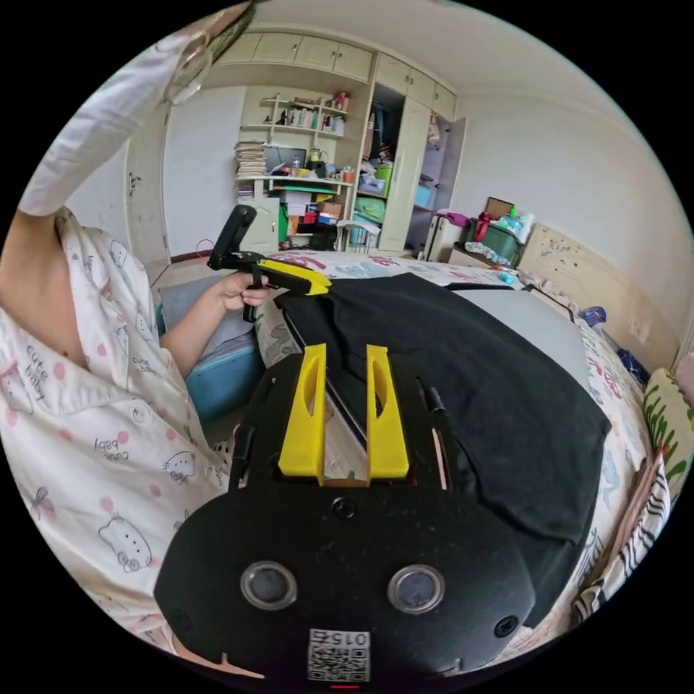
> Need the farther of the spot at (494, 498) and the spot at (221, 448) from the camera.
The spot at (221, 448).
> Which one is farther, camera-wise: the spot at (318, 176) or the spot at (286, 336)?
The spot at (318, 176).
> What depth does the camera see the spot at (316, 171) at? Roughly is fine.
Approximately 159cm.
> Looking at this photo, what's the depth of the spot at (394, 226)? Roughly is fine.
Approximately 208cm.
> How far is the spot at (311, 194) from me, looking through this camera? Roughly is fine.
Approximately 176cm.
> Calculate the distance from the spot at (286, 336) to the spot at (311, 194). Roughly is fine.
Approximately 221cm.
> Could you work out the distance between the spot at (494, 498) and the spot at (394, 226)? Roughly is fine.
Approximately 256cm.
